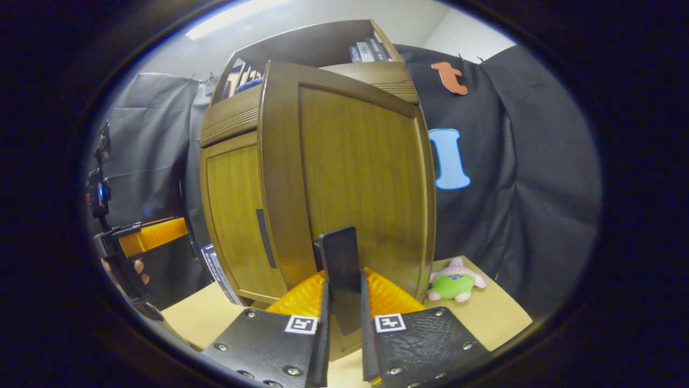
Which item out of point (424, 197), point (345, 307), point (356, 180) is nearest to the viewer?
point (345, 307)

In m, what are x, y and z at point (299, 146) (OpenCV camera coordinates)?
(-0.041, -0.052, 0.141)

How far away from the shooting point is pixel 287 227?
0.444ft

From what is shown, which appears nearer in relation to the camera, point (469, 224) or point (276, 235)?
point (276, 235)

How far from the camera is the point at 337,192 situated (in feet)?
0.567

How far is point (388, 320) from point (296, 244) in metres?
0.103

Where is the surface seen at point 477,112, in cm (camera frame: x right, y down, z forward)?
(66.7, -48.9, 57.1)

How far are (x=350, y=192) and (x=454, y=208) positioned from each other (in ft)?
2.162

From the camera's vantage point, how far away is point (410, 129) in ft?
0.823

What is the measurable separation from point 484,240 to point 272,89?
995 millimetres

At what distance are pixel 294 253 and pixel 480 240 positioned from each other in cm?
89.9

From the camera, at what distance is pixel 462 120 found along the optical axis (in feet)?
1.945

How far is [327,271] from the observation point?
115mm

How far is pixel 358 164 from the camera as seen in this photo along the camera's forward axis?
18.7 centimetres

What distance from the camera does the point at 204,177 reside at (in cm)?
29.4

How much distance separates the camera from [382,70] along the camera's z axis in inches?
10.30

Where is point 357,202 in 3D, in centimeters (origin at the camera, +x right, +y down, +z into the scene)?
(1.2, 0.5, 18.7)

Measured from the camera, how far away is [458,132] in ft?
1.975

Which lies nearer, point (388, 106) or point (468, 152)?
point (388, 106)

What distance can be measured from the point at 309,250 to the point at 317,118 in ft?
0.473

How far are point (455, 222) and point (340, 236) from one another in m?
0.723

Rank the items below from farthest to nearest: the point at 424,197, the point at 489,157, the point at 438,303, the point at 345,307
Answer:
the point at 489,157, the point at 438,303, the point at 424,197, the point at 345,307

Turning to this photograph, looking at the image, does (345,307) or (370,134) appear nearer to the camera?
(345,307)
